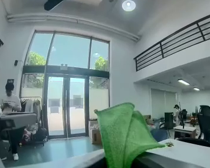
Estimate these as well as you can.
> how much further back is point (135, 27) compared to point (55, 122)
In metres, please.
1.5
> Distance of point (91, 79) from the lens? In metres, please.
3.7
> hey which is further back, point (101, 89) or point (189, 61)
point (101, 89)
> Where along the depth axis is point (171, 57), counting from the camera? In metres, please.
2.3
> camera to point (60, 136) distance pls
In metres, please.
2.7
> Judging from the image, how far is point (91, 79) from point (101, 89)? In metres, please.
0.5
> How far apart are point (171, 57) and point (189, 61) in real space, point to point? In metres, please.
0.6
